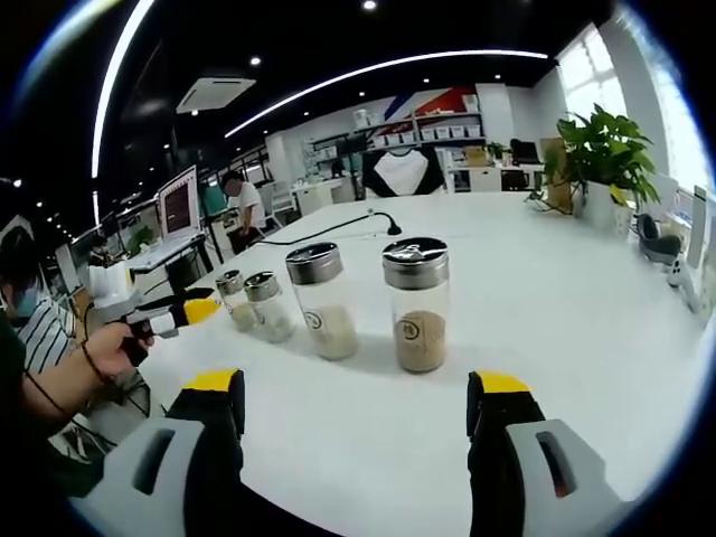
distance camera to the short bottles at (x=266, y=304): 27.4 cm
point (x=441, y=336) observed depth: 19.4 cm
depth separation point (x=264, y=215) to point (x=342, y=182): 162.9 cm
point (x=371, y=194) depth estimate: 130.7 cm
